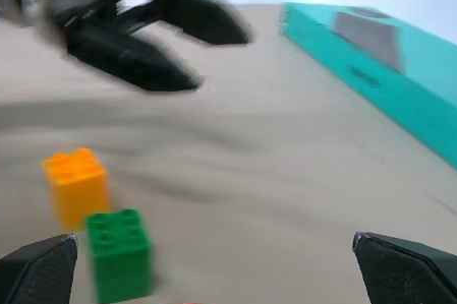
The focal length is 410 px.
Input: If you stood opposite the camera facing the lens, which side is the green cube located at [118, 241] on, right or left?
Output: Right.
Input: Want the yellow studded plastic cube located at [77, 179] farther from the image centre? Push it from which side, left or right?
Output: Right.
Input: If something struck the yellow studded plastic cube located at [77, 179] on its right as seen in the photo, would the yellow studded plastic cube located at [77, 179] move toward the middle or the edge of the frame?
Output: The edge.
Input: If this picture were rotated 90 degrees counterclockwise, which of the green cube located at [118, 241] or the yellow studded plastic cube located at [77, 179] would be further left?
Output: The yellow studded plastic cube.
